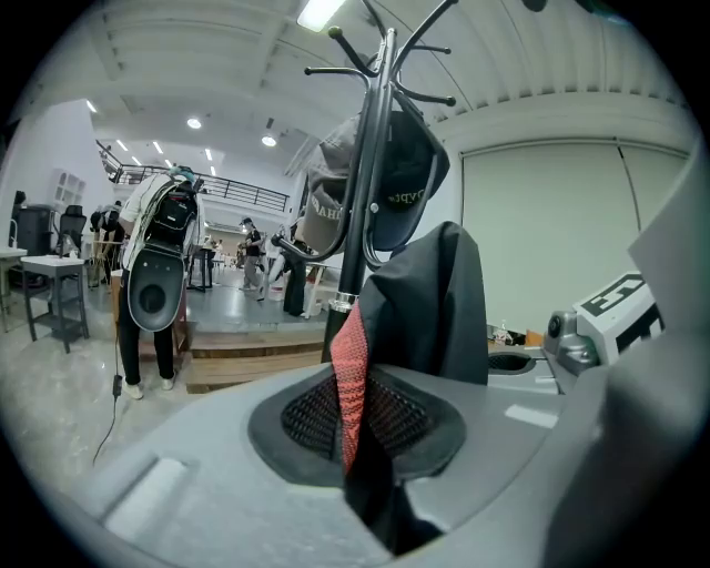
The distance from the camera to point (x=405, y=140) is 19.5 centimetres.
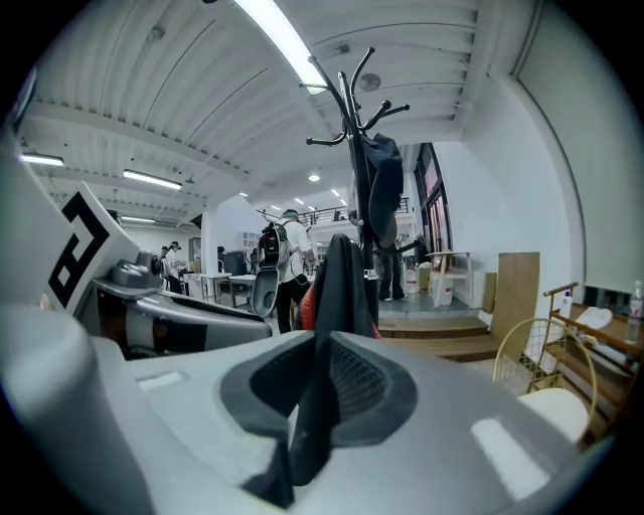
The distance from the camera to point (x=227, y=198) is 313.8 centimetres.
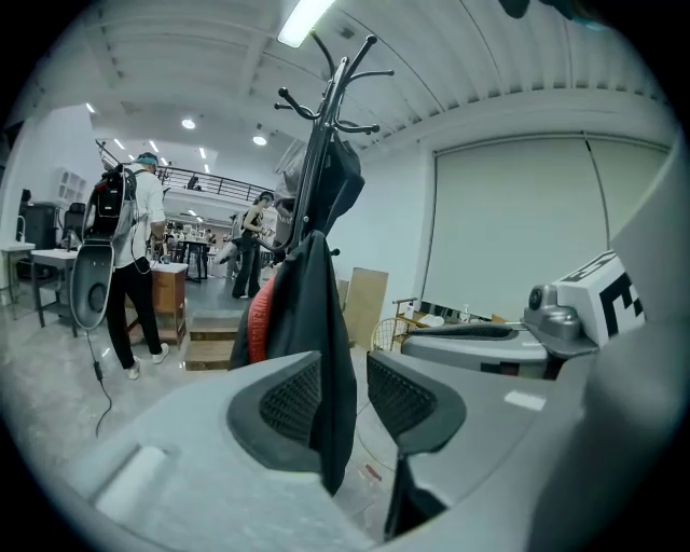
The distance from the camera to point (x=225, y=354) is 118.5 centimetres.
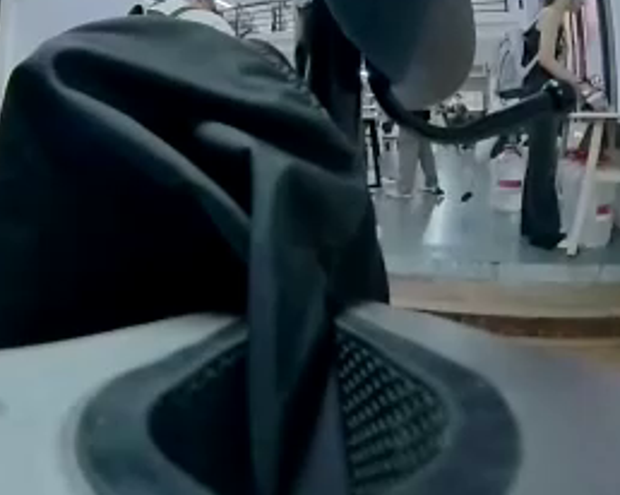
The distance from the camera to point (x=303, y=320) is 10.5 centimetres.
